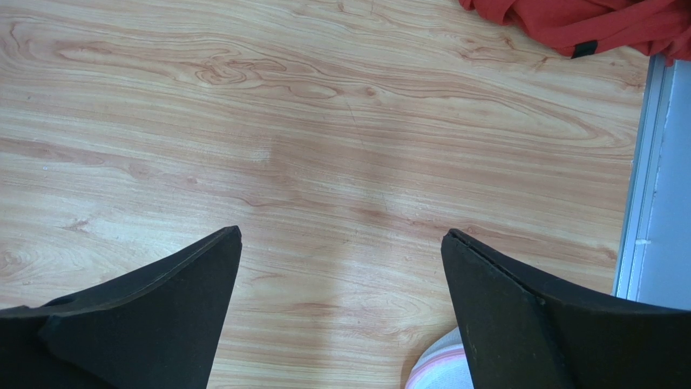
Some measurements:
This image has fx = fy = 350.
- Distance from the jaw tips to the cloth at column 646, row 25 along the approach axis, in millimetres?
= 220
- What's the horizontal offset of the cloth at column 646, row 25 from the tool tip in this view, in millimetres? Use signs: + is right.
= 263
